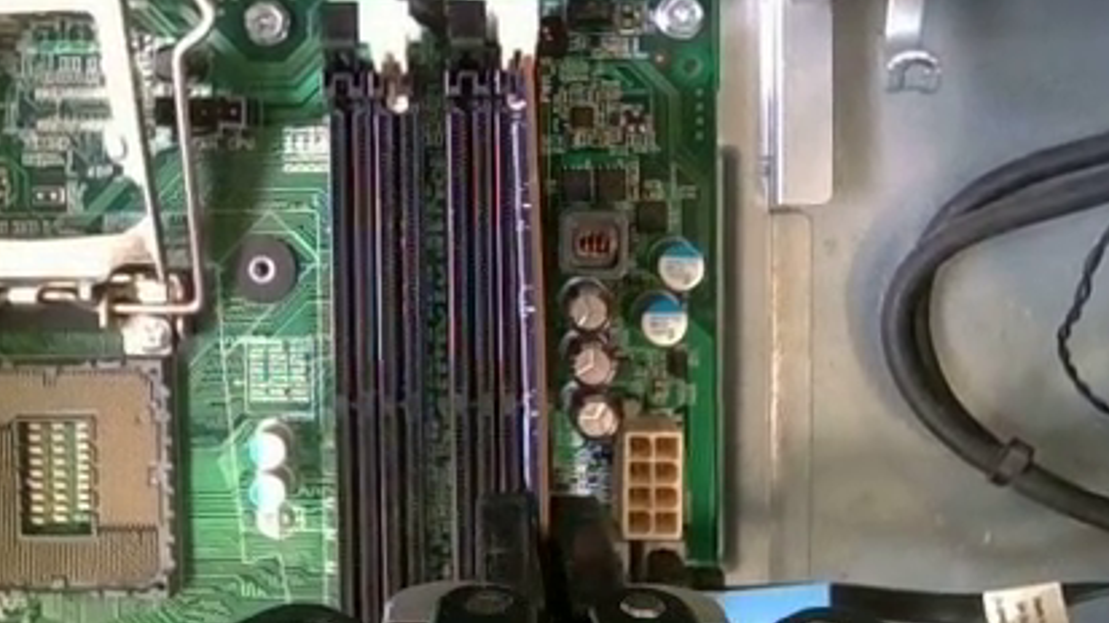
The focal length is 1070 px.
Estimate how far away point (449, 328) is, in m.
0.18
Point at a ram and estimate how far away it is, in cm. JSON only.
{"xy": [541, 320], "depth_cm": 17.6}
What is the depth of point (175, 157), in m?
0.18
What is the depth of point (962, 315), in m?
0.20
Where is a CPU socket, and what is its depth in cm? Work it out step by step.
Location: (49, 471)
Edge pixels: (59, 366), (59, 589)
Apparent span = 589 - 366 = 223 px
True span ≈ 4.0 cm
Distance = focal length · true span / apparent span = 1070 · 4.0 / 223 = 19.2 cm
